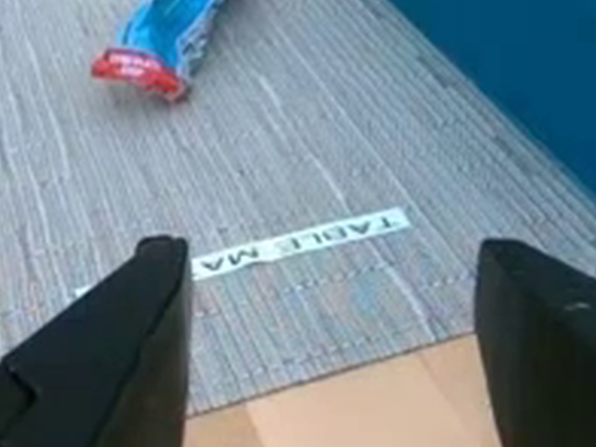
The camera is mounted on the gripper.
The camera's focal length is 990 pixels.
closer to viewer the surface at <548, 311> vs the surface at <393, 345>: surface at <548, 311>
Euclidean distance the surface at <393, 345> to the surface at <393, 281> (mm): 23
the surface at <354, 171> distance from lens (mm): 325
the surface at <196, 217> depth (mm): 310
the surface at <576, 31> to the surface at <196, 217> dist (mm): 126
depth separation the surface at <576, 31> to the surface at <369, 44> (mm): 102
